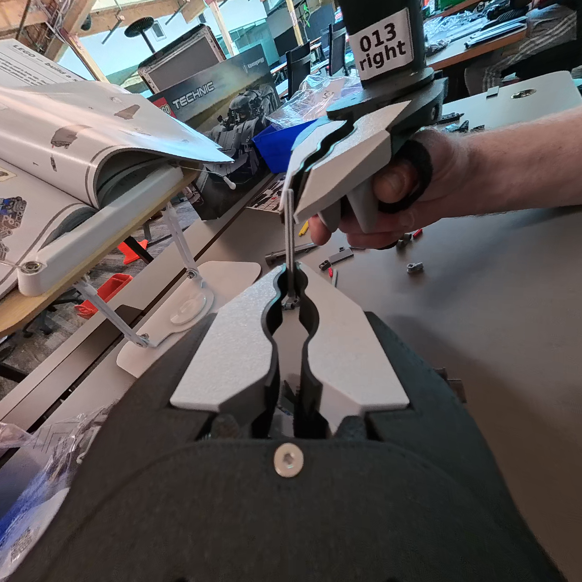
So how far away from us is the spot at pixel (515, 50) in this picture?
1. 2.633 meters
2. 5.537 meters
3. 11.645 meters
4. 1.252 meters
4.
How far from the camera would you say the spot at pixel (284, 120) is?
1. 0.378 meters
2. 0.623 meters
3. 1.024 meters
2.
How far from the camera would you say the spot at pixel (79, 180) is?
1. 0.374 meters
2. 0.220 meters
2.
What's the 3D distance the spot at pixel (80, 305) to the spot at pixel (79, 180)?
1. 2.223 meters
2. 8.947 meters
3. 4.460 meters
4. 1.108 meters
1.
